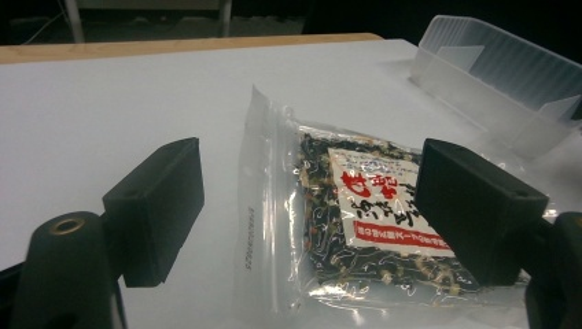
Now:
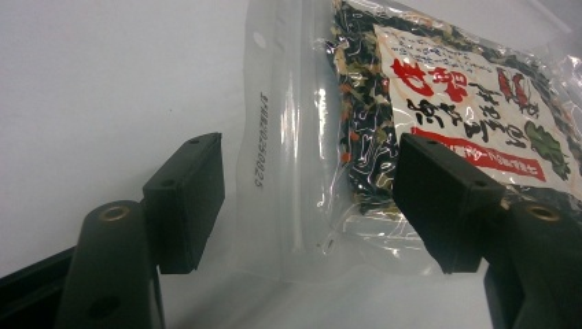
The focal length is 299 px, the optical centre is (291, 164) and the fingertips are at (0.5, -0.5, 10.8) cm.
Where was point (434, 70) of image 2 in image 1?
[373, 177]
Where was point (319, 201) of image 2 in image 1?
[289, 277]
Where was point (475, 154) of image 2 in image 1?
[402, 236]
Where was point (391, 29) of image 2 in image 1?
[341, 150]
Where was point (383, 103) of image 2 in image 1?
[333, 205]
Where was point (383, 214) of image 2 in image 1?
[335, 285]
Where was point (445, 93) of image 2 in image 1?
[380, 193]
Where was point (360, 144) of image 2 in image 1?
[318, 235]
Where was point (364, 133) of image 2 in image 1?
[320, 228]
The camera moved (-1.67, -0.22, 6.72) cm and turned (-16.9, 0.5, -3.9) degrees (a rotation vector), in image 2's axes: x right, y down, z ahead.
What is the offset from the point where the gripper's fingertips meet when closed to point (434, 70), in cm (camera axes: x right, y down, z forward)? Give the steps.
Same point in image 1: (373, 177)
Lens distortion: small
Without the rotation = (373, 177) rotated by (16.9, -0.5, 3.9) degrees = (374, 93)
Parallax in x = 374 - 434 = -60 px
Pixels from centre = 374 - 291 = 83 px
Depth = (focal length * move right - pixels from centre * move ahead) / parallax = (299 * (-1.67) - 83 * 6.72) / (-60) = (-499.33 - 557.76) / (-60) = -1057.09 / (-60) = 17.6 cm
Right of the camera = (x - centre x) * depth / focal length = (434 - 291) * 17.6 / 299 = 8.4 cm
Down from the camera = (y - centre y) * depth / focal length = (70 - 164) * 17.6 / 299 = -5.5 cm
From the fingertips = (right, down, depth) - fingertips = (8.4, -5.5, 17.6) - (0.5, -0.5, 10.8) = (7.9, -5.0, 6.8) cm
Would closing now pinch that exact spot? no
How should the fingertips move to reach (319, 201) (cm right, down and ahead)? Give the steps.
Same point in image 1: (289, 277)
Lens distortion: small
Without the rotation = (289, 277) rotated by (16.9, -0.5, 3.9) degrees = (282, 183)
Parallax in x = 282 - 319 = -37 px
Pixels from centre = 282 - 291 = -9 px
Depth = (focal length * move right - pixels from centre * move ahead) / parallax = (299 * (-1.67) - (-9) * 6.72) / (-37) = (-499.33 - (-60.48)) / (-37) = -438.85 / (-37) = 11.9 cm
Right of the camera = (x - centre x) * depth / focal length = (319 - 291) * 11.9 / 299 = 1.1 cm
Down from the camera = (y - centre y) * depth / focal length = (201 - 164) * 11.9 / 299 = 1.5 cm
From the fingertips = (right, down, depth) - fingertips = (1.1, 1.5, 11.9) - (0.5, -0.5, 10.8) = (0.6, 2.0, 1.1) cm
Would closing now pinch that exact spot? no
